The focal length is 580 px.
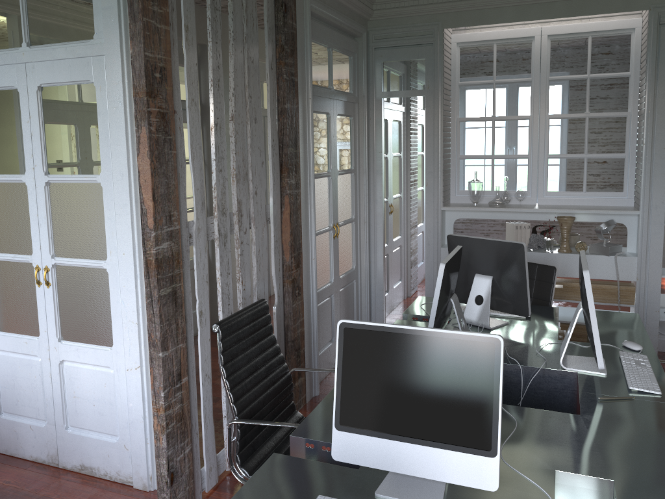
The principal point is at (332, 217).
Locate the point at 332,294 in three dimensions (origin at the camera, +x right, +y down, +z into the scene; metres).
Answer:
(0.00, 0.60, 4.44)

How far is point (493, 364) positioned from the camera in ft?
5.13

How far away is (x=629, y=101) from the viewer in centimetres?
455

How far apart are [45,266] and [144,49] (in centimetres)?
140

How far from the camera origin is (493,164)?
4.97 metres

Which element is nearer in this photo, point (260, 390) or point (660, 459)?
point (660, 459)

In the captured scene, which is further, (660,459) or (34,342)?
(34,342)

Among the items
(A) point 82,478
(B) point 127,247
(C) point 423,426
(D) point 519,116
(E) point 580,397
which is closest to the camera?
(C) point 423,426

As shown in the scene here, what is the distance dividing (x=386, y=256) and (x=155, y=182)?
3.69 meters

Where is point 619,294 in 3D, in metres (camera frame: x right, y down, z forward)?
(2.18, 0.58, 4.35)

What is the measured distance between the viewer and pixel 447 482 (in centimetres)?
159

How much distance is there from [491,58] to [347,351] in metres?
3.86

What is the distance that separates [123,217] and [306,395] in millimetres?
1852

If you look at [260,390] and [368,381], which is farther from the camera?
[260,390]

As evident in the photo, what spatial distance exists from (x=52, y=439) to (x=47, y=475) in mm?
181

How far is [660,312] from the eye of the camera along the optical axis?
4539 mm

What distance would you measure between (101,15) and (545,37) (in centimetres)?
349

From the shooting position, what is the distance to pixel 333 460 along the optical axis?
1.96 metres

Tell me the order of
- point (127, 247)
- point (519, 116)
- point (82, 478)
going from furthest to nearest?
point (519, 116) > point (82, 478) > point (127, 247)

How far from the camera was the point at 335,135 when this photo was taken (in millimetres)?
4394

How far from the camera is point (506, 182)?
4830 millimetres

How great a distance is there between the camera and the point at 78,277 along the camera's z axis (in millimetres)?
2968

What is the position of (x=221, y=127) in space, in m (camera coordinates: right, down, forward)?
(-0.57, -0.45, 2.92)
